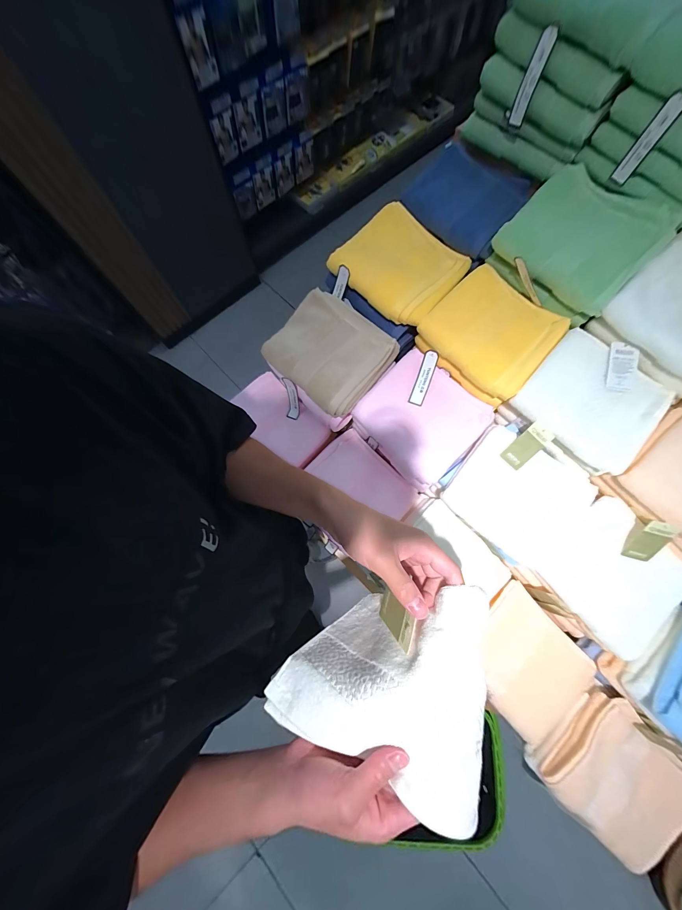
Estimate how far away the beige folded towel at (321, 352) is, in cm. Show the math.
Edges: (289, 318), (373, 386)
True size ≈ 19.4 cm
Apparent size = √((373 - 289)² + (386 - 318)²) = 108 px
Focal length ≈ 310 px
Depth = focal length × true size / apparent size = 310 × 19.4 / 108 = 55.7 cm
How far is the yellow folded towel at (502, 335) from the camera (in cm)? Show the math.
Edges: (443, 297), (535, 371)
True size ≈ 21.0 cm
Apparent size = √((535 - 443)² + (371 - 297)²) = 118 px
Depth = focal length × true size / apparent size = 310 × 21.0 / 118 = 55.2 cm
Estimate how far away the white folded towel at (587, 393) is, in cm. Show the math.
Edges: (542, 362), (644, 445)
True size ≈ 21.4 cm
Apparent size = √((644 - 542)² + (445 - 362)²) = 132 px
Depth = focal length × true size / apparent size = 310 × 21.4 / 132 = 50.3 cm
